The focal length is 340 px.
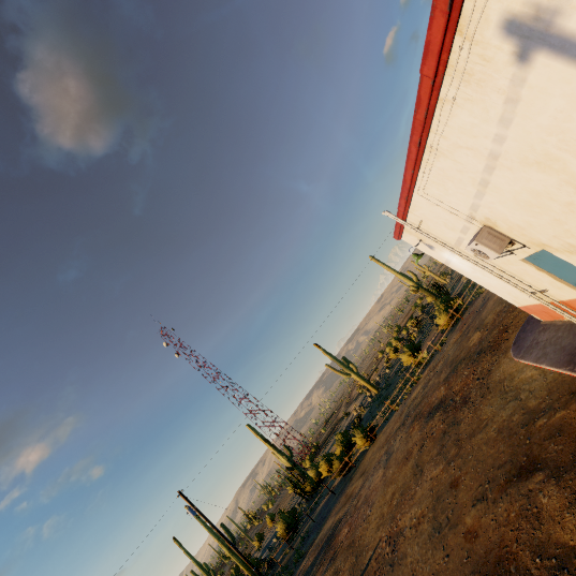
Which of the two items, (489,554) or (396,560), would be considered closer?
(489,554)

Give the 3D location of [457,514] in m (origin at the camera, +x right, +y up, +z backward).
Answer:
(3.98, -5.25, -8.13)

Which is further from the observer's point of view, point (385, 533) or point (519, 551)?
point (385, 533)

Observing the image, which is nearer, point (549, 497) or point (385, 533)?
point (549, 497)

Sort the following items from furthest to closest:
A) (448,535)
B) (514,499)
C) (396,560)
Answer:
(396,560), (448,535), (514,499)

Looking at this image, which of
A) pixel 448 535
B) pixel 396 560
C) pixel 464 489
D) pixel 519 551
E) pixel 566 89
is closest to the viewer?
pixel 566 89

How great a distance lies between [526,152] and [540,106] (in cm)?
84

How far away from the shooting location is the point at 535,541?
18.2 feet

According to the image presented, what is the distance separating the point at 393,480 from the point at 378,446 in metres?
8.15

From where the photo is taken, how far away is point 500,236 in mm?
6555

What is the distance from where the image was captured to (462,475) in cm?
896

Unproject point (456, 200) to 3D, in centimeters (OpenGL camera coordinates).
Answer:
(328, 172, -652)

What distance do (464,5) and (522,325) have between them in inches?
438

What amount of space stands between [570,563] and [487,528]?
226 cm

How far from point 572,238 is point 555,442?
394 centimetres

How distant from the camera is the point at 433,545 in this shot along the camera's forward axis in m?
8.18

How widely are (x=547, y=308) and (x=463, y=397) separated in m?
4.94

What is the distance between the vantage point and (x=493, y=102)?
12.5ft

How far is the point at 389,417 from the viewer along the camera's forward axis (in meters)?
24.6

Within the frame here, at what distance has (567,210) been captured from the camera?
15.6ft

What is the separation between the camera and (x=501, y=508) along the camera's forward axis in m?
6.74

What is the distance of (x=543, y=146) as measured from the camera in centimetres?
395

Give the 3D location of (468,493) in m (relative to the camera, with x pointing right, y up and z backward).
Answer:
(4.29, -4.84, -8.23)
